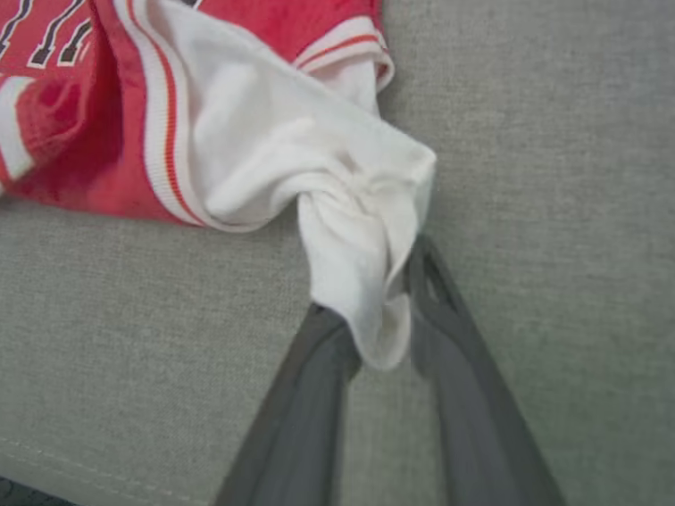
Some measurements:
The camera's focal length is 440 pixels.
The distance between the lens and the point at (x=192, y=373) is 5.6 inches.
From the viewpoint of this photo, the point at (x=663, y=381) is 4.0 inches away.
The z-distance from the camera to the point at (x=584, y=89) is 4.8 inches.
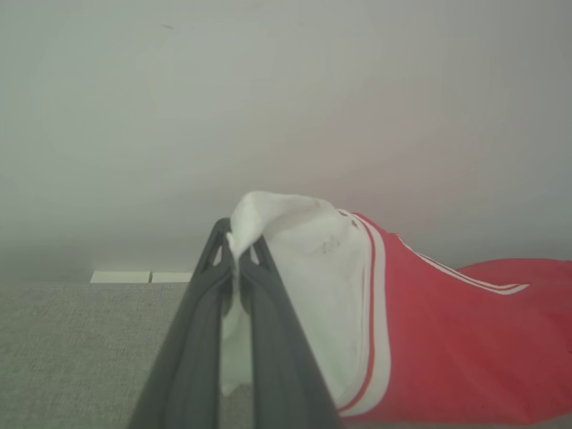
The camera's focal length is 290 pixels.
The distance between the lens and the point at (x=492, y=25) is 10.5 inches.
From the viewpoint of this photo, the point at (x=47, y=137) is 10.8 inches away.
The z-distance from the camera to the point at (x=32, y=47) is 8.8 inches.
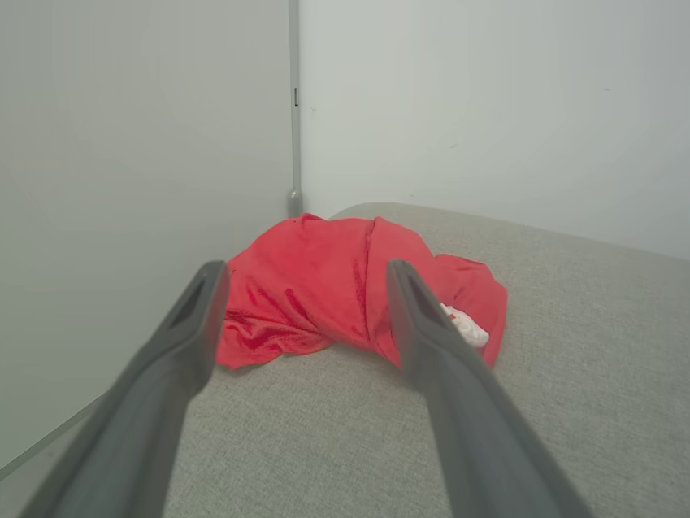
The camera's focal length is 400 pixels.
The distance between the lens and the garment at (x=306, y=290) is 13.1 inches.
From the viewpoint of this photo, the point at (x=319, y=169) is 35.0 inches away.
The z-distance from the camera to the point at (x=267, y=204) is 33.0 inches.
